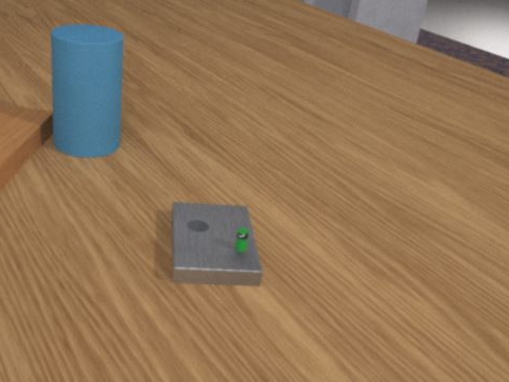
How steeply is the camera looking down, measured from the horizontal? 28°
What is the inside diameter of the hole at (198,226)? 0.013m
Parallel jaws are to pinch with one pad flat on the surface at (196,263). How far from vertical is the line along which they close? 2°
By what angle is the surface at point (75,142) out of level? 90°
